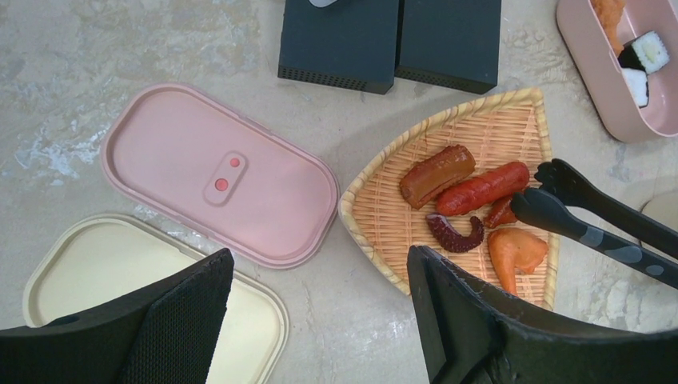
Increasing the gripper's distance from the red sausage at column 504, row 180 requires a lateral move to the left.
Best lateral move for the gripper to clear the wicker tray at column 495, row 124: left.
